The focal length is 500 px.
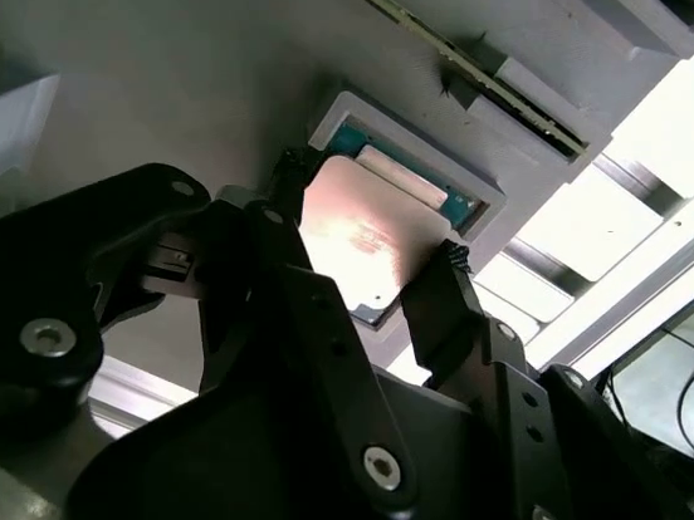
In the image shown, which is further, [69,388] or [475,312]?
[475,312]

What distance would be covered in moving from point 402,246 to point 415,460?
80 millimetres

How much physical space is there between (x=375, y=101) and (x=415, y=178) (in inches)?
0.96

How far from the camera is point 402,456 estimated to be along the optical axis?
6.6 cm

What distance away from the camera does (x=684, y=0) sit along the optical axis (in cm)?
11.1

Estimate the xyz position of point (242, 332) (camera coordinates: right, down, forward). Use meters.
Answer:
(-0.020, 0.014, 0.094)

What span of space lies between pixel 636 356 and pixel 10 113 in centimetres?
130.8

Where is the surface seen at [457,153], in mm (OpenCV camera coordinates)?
(32, -31, 147)

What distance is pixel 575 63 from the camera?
13.6cm

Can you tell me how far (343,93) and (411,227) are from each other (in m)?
0.042

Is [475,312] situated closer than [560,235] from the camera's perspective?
Yes

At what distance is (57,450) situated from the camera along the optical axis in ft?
0.193

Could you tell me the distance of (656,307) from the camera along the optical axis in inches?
7.50

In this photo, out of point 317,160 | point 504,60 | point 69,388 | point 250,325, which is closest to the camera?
point 69,388

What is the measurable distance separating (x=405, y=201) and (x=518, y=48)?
5.0cm

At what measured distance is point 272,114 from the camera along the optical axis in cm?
14.2

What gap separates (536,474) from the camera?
0.249 feet

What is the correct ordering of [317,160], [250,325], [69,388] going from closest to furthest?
[69,388]
[250,325]
[317,160]

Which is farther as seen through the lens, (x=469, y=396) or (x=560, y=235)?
(x=560, y=235)

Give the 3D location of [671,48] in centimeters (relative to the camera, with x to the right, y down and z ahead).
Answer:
(7.3, -4.8, 11.4)

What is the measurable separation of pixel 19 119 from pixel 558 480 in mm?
151

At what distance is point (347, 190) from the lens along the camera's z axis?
13.7 centimetres

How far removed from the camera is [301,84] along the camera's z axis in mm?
137
